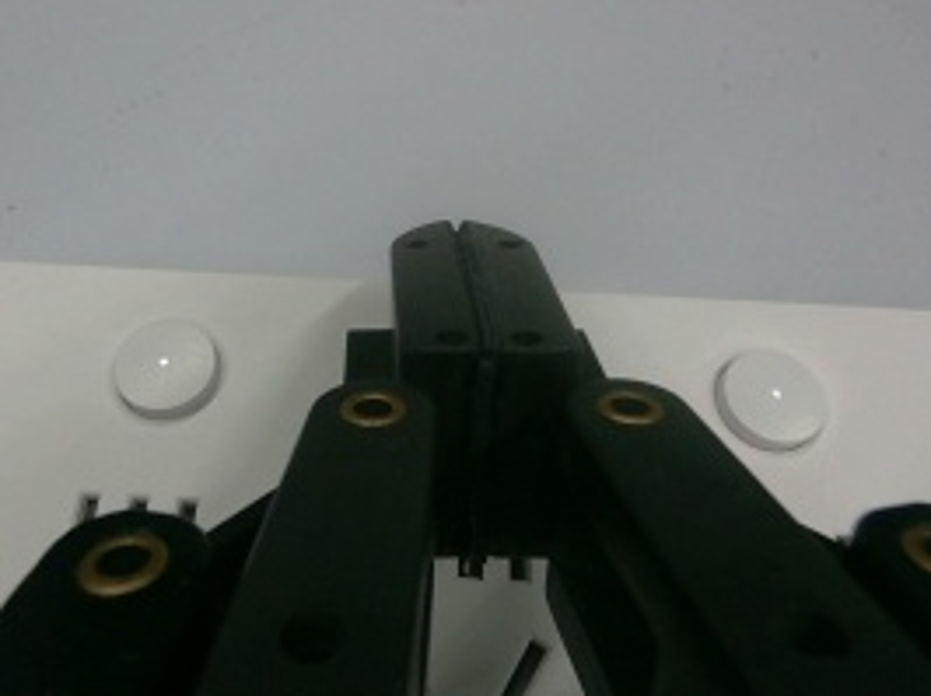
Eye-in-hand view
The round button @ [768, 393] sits 10.9 centimetres from the camera.
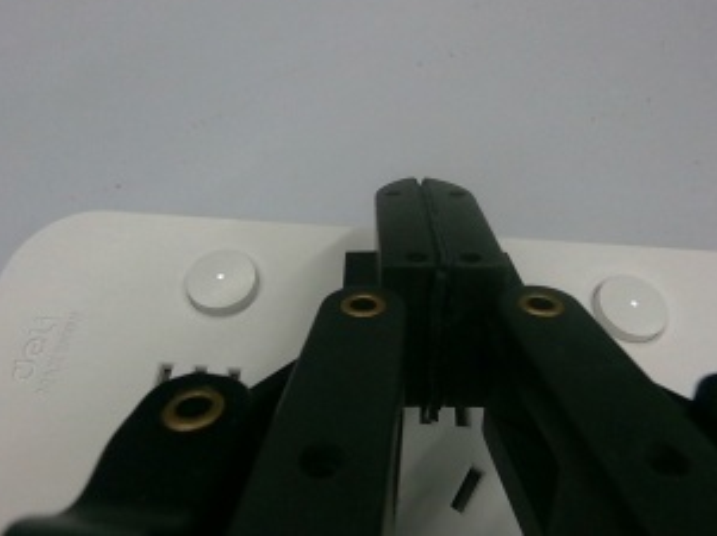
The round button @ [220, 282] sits 10.6 centimetres from the camera.
